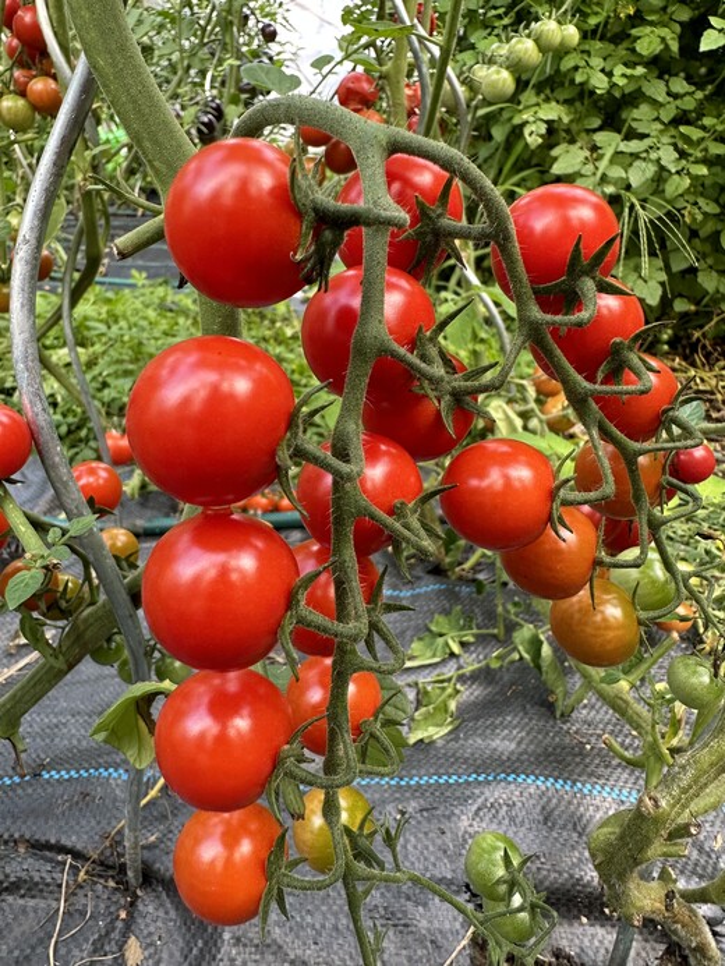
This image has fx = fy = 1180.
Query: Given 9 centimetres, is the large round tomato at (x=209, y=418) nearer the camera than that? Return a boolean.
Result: false
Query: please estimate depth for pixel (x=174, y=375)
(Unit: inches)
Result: 8.6 inches
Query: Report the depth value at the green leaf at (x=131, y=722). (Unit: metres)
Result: 0.308 metres
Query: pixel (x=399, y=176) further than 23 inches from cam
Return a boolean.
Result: false
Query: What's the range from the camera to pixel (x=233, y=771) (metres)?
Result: 0.245 metres
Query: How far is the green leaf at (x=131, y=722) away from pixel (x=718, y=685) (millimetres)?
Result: 169 millimetres
